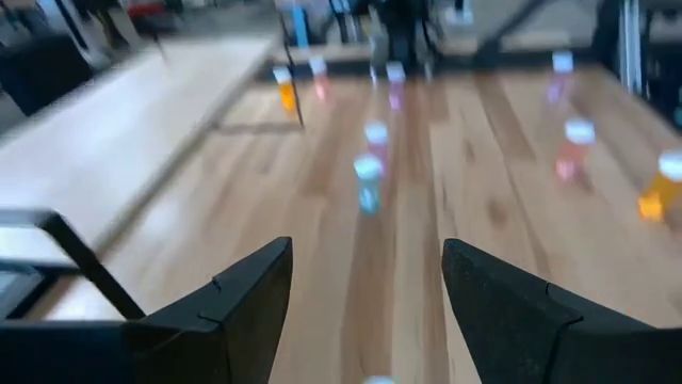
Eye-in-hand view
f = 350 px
The camera's distance to the point at (650, 230) comes out to 33.8 cm.
The camera's distance to the point at (478, 266) comes out to 8.5 cm.
The camera's distance to the point at (471, 105) comes out to 57.1 cm.
The camera's distance to the point at (68, 266) comes out to 18.7 cm.
The camera's distance to the point at (214, 309) comes out to 6.1 cm.
The camera's distance to the point at (85, 131) comes out to 30.9 cm.
The point at (578, 252) is at a depth of 33.0 cm.
